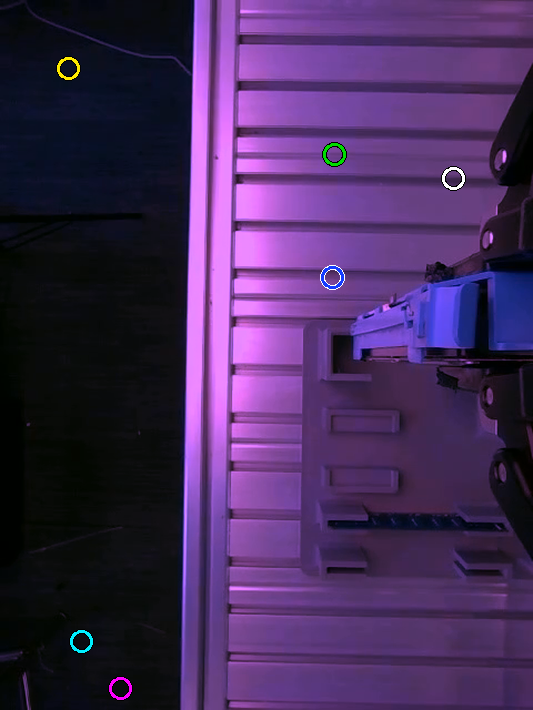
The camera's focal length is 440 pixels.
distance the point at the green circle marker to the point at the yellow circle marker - 1.210 m.
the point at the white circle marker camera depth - 0.361 m.
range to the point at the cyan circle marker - 1.179 m.
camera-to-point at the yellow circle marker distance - 1.197 m.
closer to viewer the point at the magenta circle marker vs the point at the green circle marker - The point at the green circle marker.
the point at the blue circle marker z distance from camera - 0.360 m.
